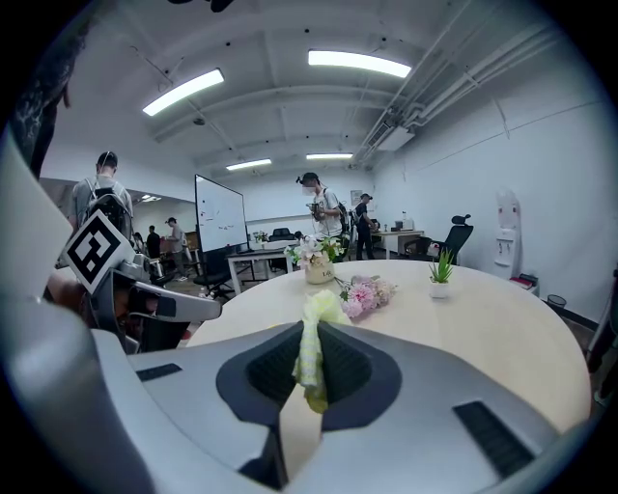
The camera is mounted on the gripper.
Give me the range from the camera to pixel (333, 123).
Around 289 centimetres.
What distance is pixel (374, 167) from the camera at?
475 centimetres from the camera.
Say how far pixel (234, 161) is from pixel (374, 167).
I'd say 493 centimetres.
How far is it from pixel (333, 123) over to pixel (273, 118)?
Estimated: 143 centimetres.
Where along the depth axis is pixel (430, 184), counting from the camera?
Around 246 centimetres.
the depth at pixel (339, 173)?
Estimated at 485 centimetres.
